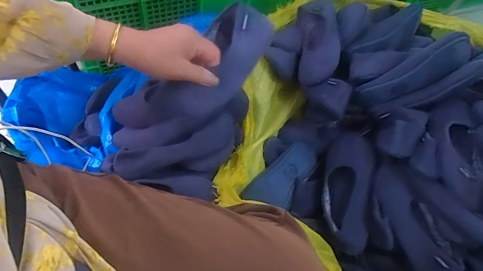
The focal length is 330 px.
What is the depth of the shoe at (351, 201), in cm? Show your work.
Edges: (353, 131), (341, 251)
Real size parallel to the image plane ≈ 26.5 cm
Size in the image = √((353 - 341)² + (251 - 131)²) = 121 px
Distance = focal length · real size / size in the image = 330 · 26.5 / 121 = 72.3 cm
